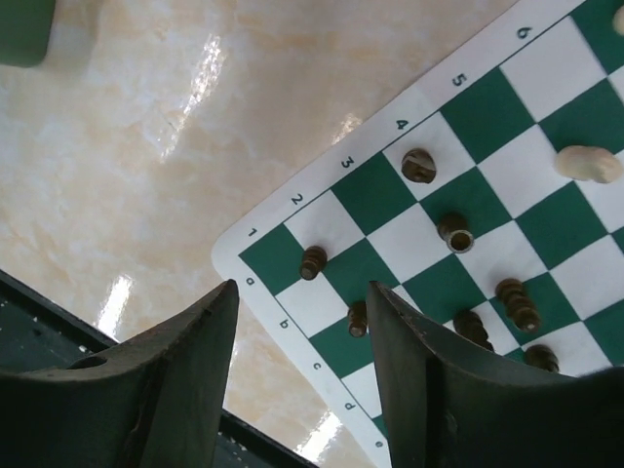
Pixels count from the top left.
Q: Would the gripper still be short of the board at column 531, row 88 after advancing 20 centimeters in the direction it points? Yes or no?
A: No
Q: Looking at the image, does the board at column 531, row 88 sit to the right of the end effector? Yes or no?
A: Yes
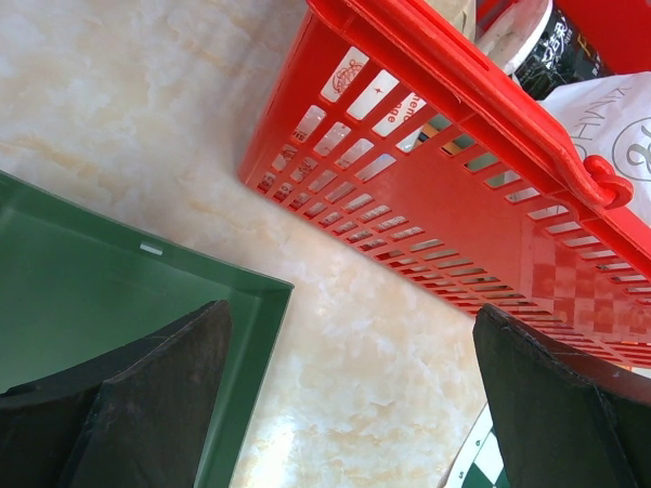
Q: Would the gripper still be short of the green tray at column 87, row 284 after advancing 4 centimeters in the direction it points? Yes or no?
A: Yes
Q: Looking at the image, does the red plastic basket at column 544, row 246 sit to the right of the end effector? Yes or no?
A: Yes
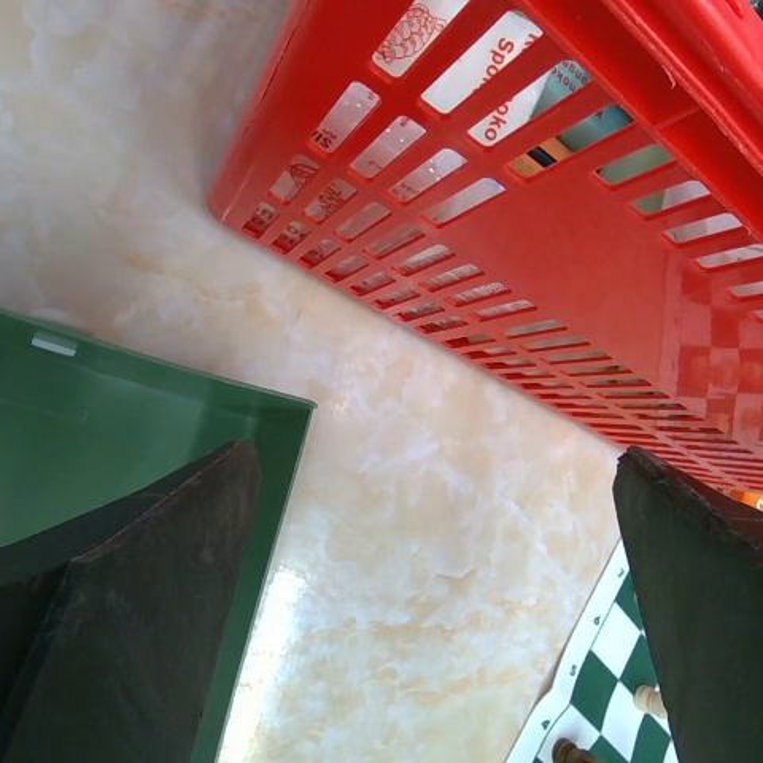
Q: Would the gripper still be short of the green tray at column 43, row 422 after advancing 8 centimeters in the direction it points? Yes or no?
A: No
Q: Looking at the image, does the green tray at column 43, row 422 sit to the right of the end effector? Yes or no?
A: No
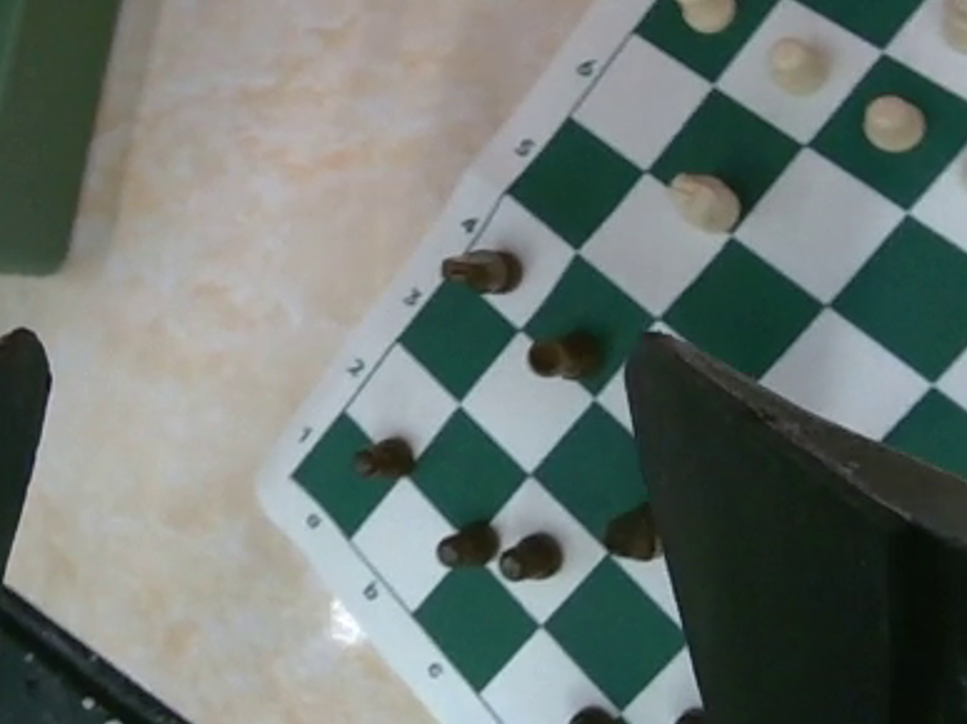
Q: Would the gripper still be short of the board at column 898, row 305 after advancing 4 centimeters in the direction it points? Yes or no?
A: Yes
Q: Looking at the image, does the board at column 898, row 305 sit to the right of the end effector? Yes or no?
A: Yes
